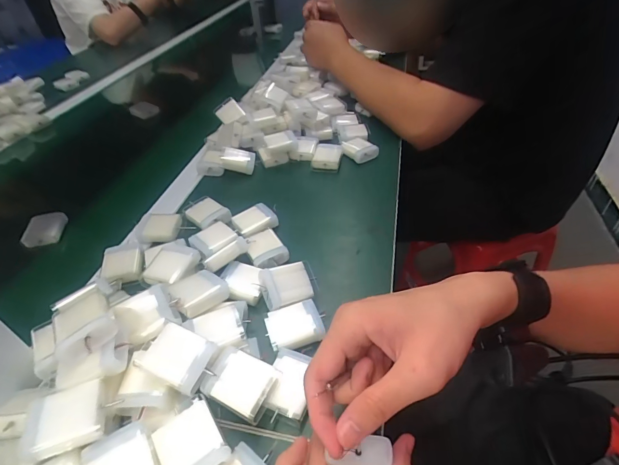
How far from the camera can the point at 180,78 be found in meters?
1.60

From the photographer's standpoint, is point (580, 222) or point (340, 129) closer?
point (340, 129)

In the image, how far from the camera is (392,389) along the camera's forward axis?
210 mm

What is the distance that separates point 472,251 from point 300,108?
0.60m

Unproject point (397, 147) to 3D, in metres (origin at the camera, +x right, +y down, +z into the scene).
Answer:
(0.142, -0.137, 0.575)

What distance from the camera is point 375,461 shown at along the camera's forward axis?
22.1 cm

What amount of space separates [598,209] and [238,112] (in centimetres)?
157.7

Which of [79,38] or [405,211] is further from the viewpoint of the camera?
[79,38]

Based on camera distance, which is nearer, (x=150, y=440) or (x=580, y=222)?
(x=150, y=440)

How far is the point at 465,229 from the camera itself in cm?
81.2

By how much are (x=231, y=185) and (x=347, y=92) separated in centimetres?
36.6

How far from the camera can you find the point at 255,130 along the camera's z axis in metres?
0.58

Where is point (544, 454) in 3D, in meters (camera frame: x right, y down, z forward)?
(0.214, 0.202, 0.326)

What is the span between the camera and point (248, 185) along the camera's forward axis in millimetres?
539

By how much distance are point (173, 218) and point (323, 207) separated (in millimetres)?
198

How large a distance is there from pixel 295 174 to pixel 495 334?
368 millimetres

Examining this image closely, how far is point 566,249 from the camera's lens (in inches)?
60.33

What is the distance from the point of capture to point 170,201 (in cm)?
59.0

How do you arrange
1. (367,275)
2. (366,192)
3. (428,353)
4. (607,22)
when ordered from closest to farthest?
(428,353), (367,275), (366,192), (607,22)

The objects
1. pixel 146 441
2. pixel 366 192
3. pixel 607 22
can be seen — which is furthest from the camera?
pixel 607 22

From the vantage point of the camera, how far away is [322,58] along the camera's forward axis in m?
0.70

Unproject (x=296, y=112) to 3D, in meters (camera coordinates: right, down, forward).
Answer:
(-0.022, -0.198, 0.588)

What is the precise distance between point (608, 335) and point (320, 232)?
11.81 inches
